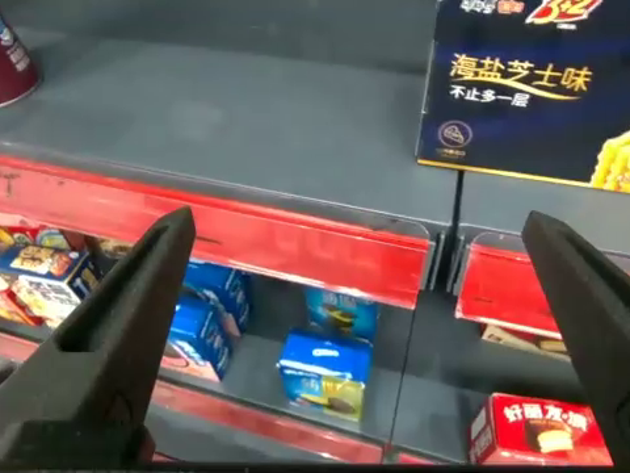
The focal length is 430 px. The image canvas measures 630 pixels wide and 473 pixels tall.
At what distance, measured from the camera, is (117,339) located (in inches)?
3.15

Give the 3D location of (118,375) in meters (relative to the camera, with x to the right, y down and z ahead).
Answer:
(-0.035, 0.025, 0.079)

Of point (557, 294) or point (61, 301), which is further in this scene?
point (61, 301)

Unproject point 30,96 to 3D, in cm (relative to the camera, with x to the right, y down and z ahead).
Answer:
(-20.6, -10.2, 31.7)

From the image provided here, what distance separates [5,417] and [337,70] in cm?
29.6

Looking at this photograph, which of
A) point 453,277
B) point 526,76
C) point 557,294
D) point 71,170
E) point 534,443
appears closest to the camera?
point 557,294

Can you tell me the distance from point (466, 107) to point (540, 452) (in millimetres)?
369

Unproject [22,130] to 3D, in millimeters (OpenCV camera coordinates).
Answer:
(-192, -70, 288)

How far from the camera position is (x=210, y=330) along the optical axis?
1.749ft

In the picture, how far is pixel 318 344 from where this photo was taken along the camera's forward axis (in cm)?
47.1

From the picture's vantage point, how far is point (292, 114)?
0.925 ft

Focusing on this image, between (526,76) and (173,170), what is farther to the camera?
(173,170)

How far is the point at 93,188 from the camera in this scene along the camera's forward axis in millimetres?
260

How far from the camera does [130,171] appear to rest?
10.15 inches

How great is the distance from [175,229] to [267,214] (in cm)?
12.1

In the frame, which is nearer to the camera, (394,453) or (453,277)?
(453,277)

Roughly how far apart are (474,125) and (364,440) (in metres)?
0.446

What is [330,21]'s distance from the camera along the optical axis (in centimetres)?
36.7

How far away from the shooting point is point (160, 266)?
0.100m

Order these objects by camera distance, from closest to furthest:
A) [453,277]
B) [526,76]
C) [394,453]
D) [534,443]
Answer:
[526,76]
[453,277]
[534,443]
[394,453]

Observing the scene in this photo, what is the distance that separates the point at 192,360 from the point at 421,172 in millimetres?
431

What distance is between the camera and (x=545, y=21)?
0.167m

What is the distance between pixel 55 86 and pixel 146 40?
84 millimetres
